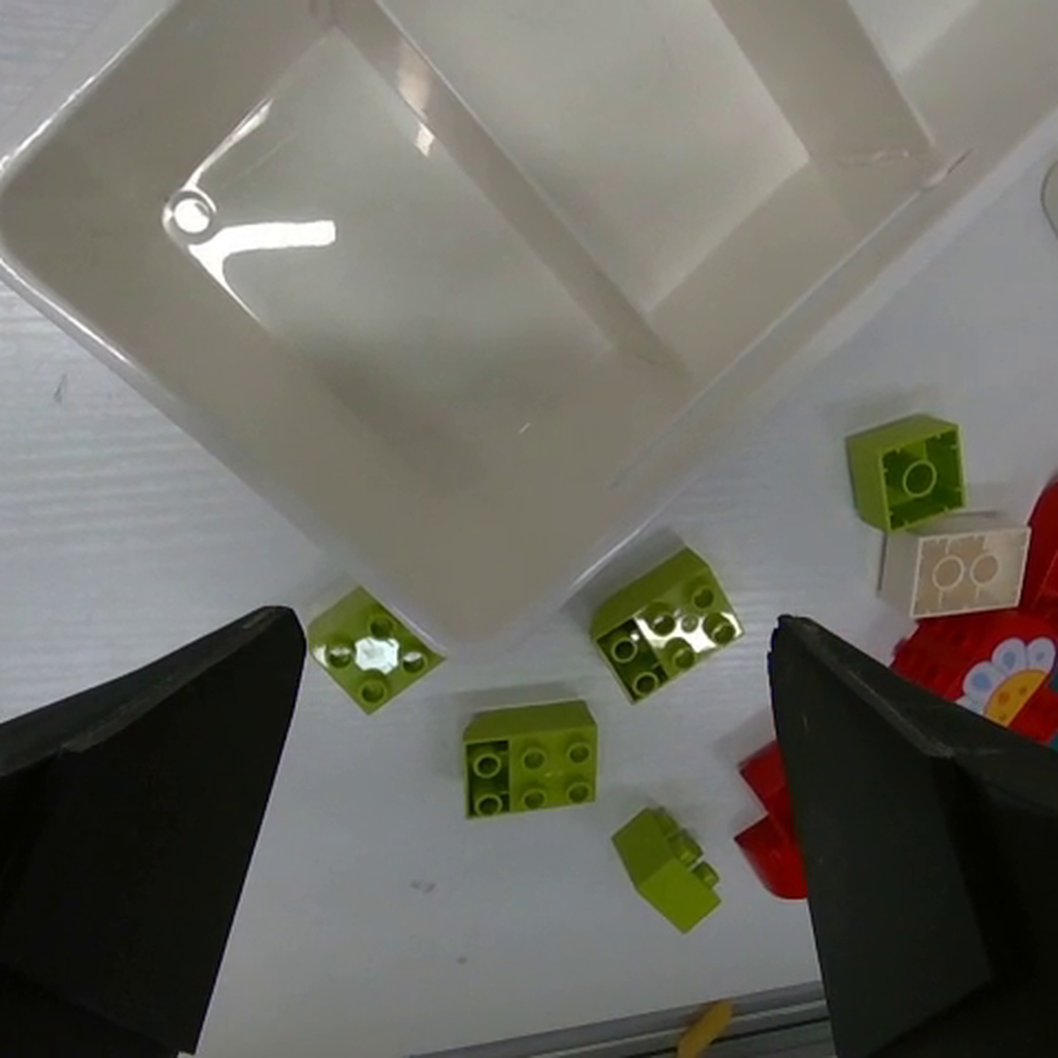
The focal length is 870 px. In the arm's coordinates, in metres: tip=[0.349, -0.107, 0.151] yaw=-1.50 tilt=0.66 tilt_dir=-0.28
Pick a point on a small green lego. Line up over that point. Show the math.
Small green lego: pixel (660, 854)
Spot straight below the gripper: (433, 480)
Gap right in the image ≈ 0.076 m
Gap up in the image ≈ -0.140 m
Image right, in the arm's axes = (cos(yaw), sin(yaw)) = (cos(-1.50), sin(-1.50)) = (0.071, -0.997)
Image up, in the arm's axes = (-sin(yaw), cos(yaw)) = (0.997, 0.071)
Move = gap right · image right + gap up · image up = 0.076 · (0.071, -0.997) + (-0.140) · (0.997, 0.071) = (-0.134, -0.086) m
Target = tip + move = (0.349, -0.107) + (-0.134, -0.086) = (0.215, -0.193) m
Distance to move = √((-0.134)² + (-0.086)²) = 0.159 m
Lined up before moving (within 0.02 m)? 0.159 ≥ 0.02, so no
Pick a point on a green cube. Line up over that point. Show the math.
Green cube: pixel (904, 463)
Spot straight below the gripper: (433, 480)
Gap right in the image ≈ 0.160 m
Gap up in the image ≈ 0.002 m
Image right, in the arm's axes = (cos(yaw), sin(yaw)) = (cos(-1.50), sin(-1.50)) = (0.071, -0.997)
Image up, in the arm's axes = (-sin(yaw), cos(yaw)) = (0.997, 0.071)
Move = gap right · image right + gap up · image up = 0.160 · (0.071, -0.997) + 0.002 · (0.997, 0.071) = (0.013, -0.159) m
Target = tip + move = (0.349, -0.107) + (0.013, -0.159) = (0.362, -0.266) m
Distance to move = √(0.013² + (-0.159)²) = 0.160 m
Lined up before moving (within 0.02 m)? 0.160 ≥ 0.02, so no
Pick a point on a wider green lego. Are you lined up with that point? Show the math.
Wider green lego: pixel (671, 618)
Spot straight below the gripper: (433, 480)
Gap right in the image ≈ 0.077 m
Gap up in the image ≈ -0.048 m
Image right, in the arm's axes = (cos(yaw), sin(yaw)) = (cos(-1.50), sin(-1.50)) = (0.071, -0.997)
Image up, in the arm's axes = (-sin(yaw), cos(yaw)) = (0.997, 0.071)
Move = gap right · image right + gap up · image up = 0.077 · (0.071, -0.997) + (-0.048) · (0.997, 0.071) = (-0.042, -0.080) m
Target = tip + move = (0.349, -0.107) + (-0.042, -0.080) = (0.307, -0.187) m
Distance to move = √((-0.042)² + (-0.080)²) = 0.090 m
Lined up (within 0.02 m)? 0.090 ≥ 0.02, so no
